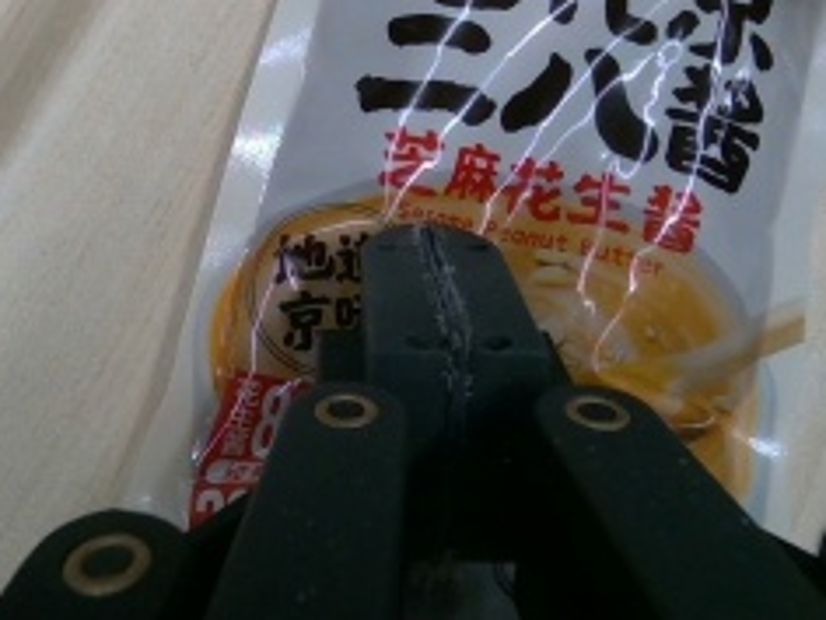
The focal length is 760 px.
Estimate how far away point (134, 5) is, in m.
0.121
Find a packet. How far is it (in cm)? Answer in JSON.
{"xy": [554, 75], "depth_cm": 8.9}
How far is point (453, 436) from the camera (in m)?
0.073
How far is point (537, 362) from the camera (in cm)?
7.2
